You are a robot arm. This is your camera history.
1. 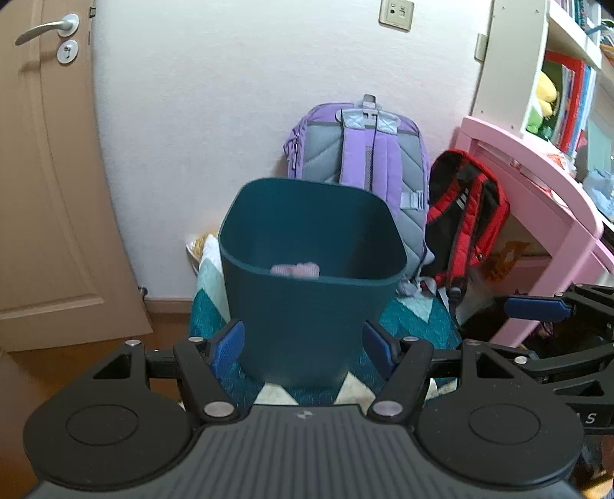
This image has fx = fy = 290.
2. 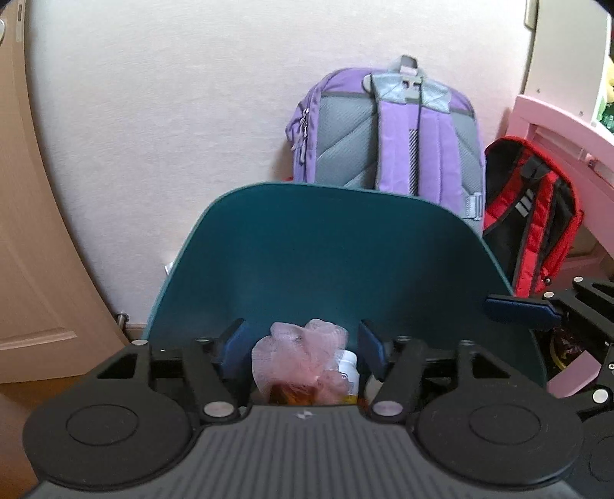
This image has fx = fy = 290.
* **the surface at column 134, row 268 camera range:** 0.602 m
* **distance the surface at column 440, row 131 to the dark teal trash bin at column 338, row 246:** 0.251 m
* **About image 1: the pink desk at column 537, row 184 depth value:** 0.448 m
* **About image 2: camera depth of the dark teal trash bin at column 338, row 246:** 0.276 m
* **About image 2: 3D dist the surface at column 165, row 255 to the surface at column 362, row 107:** 0.504 m
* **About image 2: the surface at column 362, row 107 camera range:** 0.349 m
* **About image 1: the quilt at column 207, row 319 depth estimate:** 0.550 m
